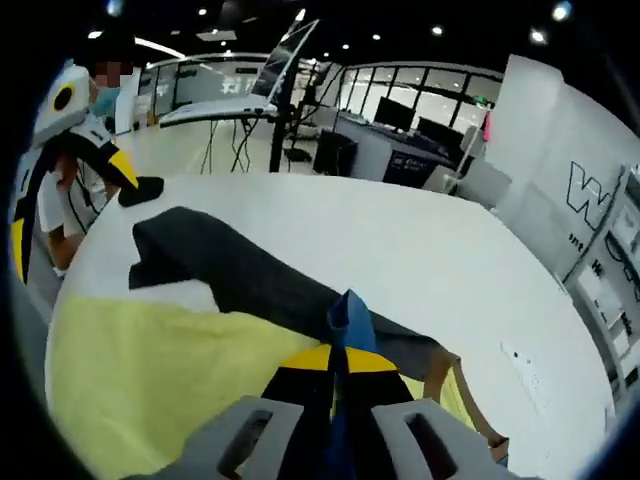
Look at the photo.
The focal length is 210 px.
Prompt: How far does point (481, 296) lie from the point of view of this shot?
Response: Depth: 264 mm.

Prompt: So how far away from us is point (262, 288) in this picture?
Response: That's 188 mm.

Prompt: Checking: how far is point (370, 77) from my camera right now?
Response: Somewhere near 4073 mm.

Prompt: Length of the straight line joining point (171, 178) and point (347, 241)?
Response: It's about 370 mm.

